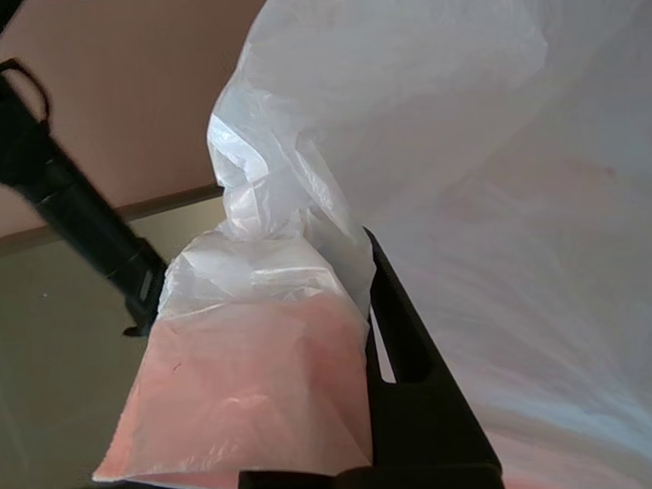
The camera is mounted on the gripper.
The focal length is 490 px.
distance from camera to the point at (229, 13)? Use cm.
79.1 centimetres.
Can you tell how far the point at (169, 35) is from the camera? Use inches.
29.0 inches.
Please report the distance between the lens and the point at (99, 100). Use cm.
70.5 centimetres.
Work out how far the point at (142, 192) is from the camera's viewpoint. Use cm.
79.7 centimetres.
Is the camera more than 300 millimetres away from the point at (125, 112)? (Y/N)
Y.
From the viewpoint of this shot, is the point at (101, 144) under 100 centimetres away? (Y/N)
Y.
